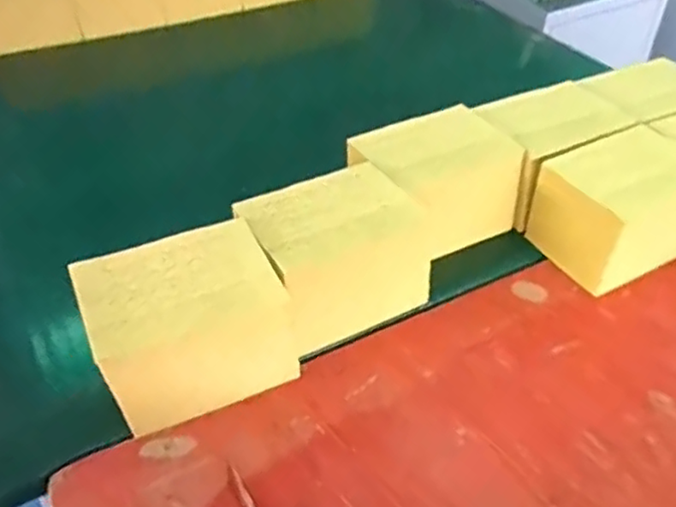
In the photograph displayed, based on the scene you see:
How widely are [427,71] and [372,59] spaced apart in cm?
15.7

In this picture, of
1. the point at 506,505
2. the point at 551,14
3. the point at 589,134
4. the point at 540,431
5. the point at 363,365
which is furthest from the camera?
the point at 551,14

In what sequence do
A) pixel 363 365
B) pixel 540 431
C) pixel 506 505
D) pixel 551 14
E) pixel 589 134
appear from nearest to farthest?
1. pixel 506 505
2. pixel 540 431
3. pixel 363 365
4. pixel 589 134
5. pixel 551 14

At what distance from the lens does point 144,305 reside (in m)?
0.539

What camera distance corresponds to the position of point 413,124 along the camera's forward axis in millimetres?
767

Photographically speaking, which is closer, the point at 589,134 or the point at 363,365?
the point at 363,365

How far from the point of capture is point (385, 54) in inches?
60.84

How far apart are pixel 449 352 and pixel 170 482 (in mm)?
292

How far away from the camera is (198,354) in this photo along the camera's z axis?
57.5 centimetres

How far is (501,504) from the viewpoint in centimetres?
53.5

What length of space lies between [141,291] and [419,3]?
1.199 meters

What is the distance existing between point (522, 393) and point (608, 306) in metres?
0.165

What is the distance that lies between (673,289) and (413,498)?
0.397 m

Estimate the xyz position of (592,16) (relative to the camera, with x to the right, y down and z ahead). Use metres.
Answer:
(0.722, -0.671, 1.861)

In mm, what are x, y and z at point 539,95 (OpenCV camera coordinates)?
(254, -199, 827)

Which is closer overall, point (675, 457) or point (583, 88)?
point (675, 457)

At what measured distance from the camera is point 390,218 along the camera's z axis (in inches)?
25.35

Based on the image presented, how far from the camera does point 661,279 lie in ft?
2.429

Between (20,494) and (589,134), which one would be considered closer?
(20,494)

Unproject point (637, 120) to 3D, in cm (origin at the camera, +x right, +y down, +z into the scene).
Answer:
(35.6, -15.9, 78.1)

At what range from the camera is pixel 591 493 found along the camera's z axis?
1.777ft

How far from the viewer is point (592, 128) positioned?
769mm

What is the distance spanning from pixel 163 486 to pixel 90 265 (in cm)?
19.7
